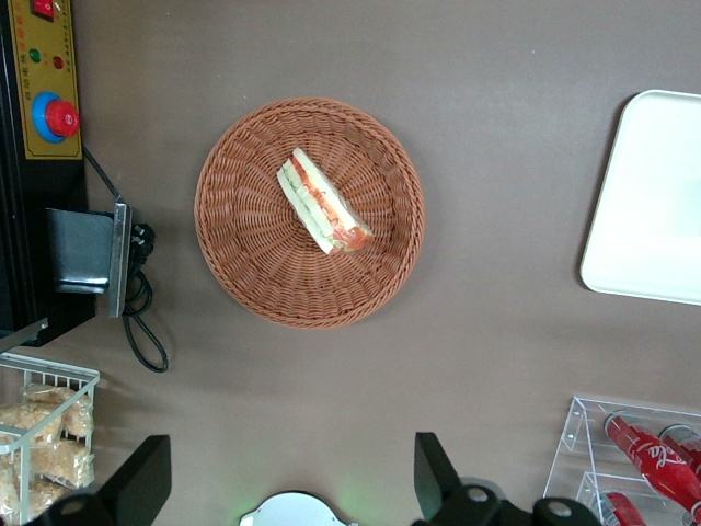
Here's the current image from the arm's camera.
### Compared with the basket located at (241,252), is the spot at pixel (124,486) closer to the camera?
Yep

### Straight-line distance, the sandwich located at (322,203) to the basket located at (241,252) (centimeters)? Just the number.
17.0

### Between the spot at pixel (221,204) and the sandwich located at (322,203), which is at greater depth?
spot at pixel (221,204)

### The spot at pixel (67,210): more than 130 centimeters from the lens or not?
Nope

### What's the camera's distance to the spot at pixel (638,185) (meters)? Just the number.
0.562

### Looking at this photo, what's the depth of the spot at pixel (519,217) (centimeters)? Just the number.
58.0

